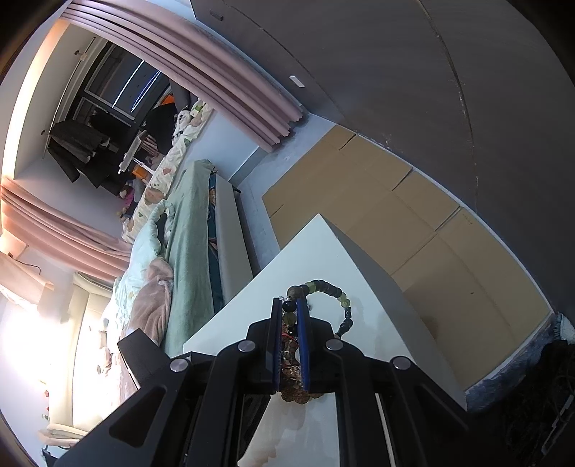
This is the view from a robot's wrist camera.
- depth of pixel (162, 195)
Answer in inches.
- 64.3 inches or so.
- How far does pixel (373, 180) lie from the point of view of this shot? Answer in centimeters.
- Looks like 84.4 centimeters.
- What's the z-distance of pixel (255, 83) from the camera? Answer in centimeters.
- It's 118.9 centimeters away.
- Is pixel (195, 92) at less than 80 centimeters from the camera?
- Nope.
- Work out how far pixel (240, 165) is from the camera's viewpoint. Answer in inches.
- Close to 67.6 inches.
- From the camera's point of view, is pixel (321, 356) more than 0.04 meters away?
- Yep.
